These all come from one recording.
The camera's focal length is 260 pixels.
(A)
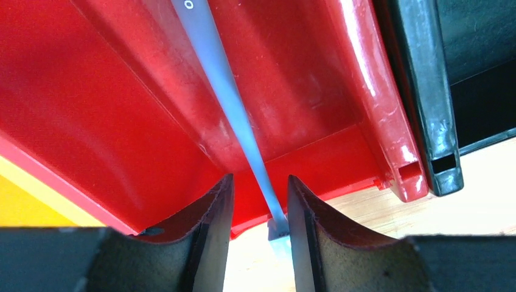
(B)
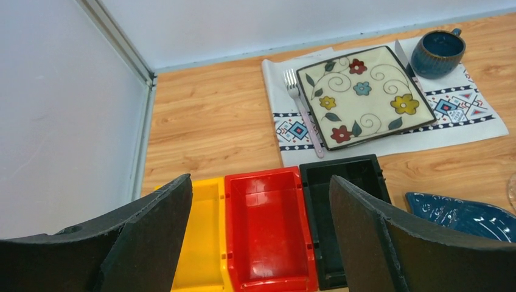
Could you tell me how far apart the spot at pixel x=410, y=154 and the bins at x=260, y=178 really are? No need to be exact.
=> Taking depth into account, the spot at pixel x=410, y=154 and the bins at x=260, y=178 are 0.28m apart.
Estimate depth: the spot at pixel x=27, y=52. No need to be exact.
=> The spot at pixel x=27, y=52 has a depth from the camera of 0.39m.
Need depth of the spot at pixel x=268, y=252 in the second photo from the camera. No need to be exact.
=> The distance between the lens and the spot at pixel x=268, y=252 in the second photo is 0.43m.
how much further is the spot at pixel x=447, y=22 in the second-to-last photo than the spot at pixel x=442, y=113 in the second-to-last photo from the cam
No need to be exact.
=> Measured from the camera, the spot at pixel x=447, y=22 in the second-to-last photo sits behind the spot at pixel x=442, y=113 in the second-to-last photo by 0.06m.
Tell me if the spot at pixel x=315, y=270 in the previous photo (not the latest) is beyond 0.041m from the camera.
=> yes
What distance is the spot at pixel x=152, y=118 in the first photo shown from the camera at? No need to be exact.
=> The depth of the spot at pixel x=152, y=118 in the first photo shown is 0.15m.
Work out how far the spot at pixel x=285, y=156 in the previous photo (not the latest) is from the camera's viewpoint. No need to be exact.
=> By my estimate, the spot at pixel x=285, y=156 in the previous photo (not the latest) is 0.18m from the camera.
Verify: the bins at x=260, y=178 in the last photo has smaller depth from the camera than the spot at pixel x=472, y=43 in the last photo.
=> yes
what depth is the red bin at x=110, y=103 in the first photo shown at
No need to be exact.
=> The red bin at x=110, y=103 in the first photo shown is at a depth of 0.12m.
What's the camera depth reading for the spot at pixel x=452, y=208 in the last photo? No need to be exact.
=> The spot at pixel x=452, y=208 in the last photo sits 0.40m from the camera.
